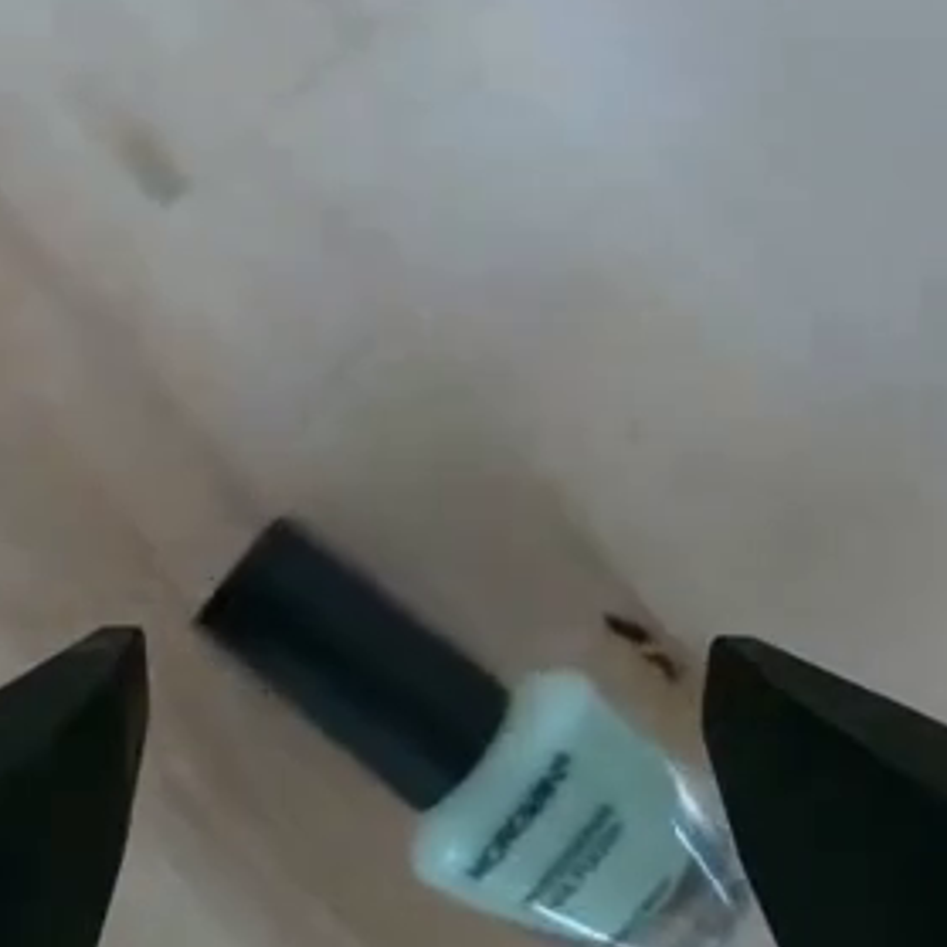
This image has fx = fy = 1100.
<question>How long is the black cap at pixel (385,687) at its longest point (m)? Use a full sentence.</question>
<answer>Along its longest axis, the black cap at pixel (385,687) measures 0.034 meters.</answer>
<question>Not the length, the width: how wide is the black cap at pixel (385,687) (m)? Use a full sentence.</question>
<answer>The estimated width of the black cap at pixel (385,687) is 0.016 meters.</answer>
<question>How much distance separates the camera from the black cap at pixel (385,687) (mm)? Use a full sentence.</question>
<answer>In camera coordinates, the black cap at pixel (385,687) has a depth of 120 millimeters.</answer>
